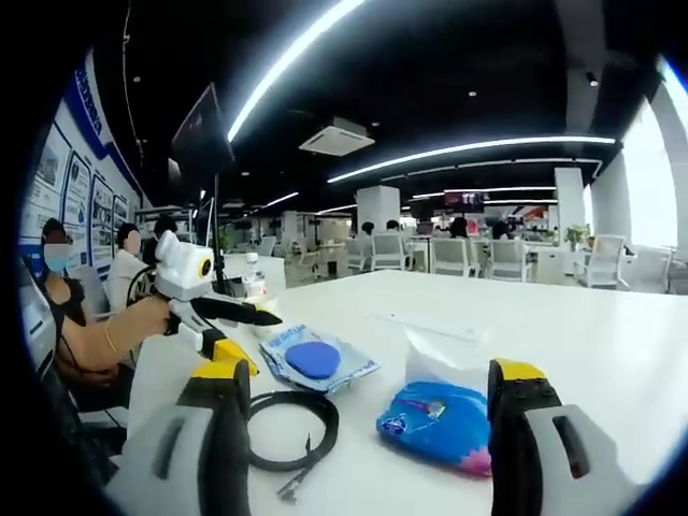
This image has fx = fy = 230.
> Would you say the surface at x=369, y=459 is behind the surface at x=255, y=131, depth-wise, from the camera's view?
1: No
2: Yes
1
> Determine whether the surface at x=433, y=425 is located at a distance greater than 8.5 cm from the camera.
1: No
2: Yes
2
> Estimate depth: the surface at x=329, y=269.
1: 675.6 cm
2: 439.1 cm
2
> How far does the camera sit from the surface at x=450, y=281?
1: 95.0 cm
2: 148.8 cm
1
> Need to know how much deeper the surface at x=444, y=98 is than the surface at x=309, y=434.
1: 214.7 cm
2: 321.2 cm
1
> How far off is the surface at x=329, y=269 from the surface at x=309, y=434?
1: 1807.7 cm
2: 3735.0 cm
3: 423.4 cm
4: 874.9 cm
3
